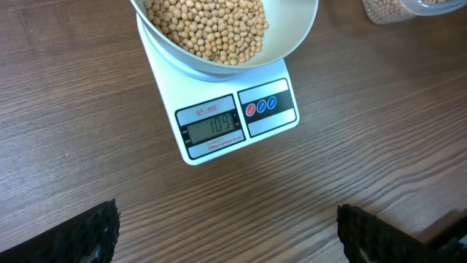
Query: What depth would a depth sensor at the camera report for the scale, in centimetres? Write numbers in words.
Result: twenty-seven centimetres
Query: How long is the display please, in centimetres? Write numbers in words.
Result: five centimetres
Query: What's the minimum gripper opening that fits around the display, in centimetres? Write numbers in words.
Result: two centimetres
